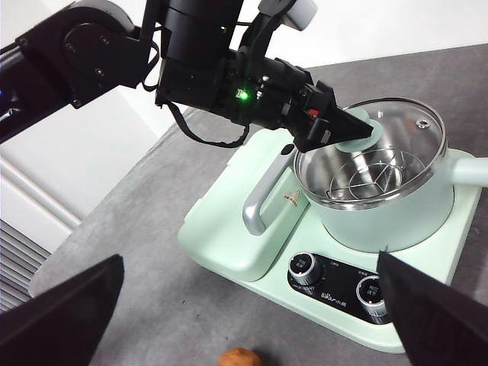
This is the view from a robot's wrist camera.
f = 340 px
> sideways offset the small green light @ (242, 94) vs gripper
For the fingers to line up with the small green light @ (242, 94), the hand should shift 0.7 centimetres left.
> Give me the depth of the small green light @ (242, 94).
The range from the camera to the small green light @ (242, 94) is 30.1 centimetres.
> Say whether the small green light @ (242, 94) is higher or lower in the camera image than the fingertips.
In the camera image, the small green light @ (242, 94) appears higher than the fingertips.
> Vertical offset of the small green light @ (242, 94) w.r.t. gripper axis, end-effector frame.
In the tool frame, the up-or-down offset from the tool line to the small green light @ (242, 94) is 3.4 centimetres up.
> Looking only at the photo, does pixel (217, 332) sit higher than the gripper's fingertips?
No.
